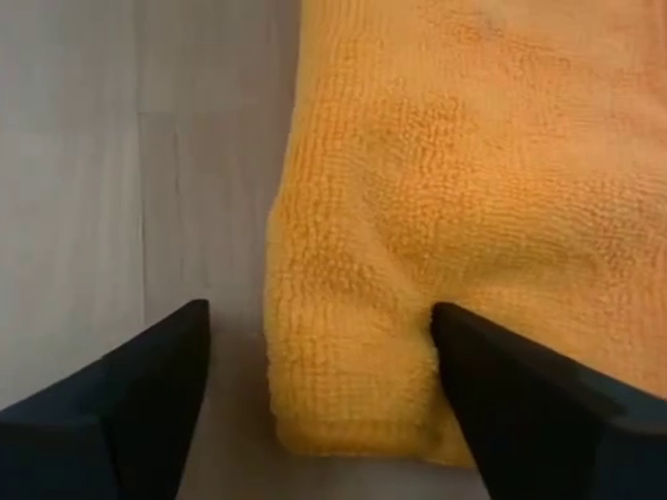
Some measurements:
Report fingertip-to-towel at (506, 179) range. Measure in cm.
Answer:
6.0 centimetres
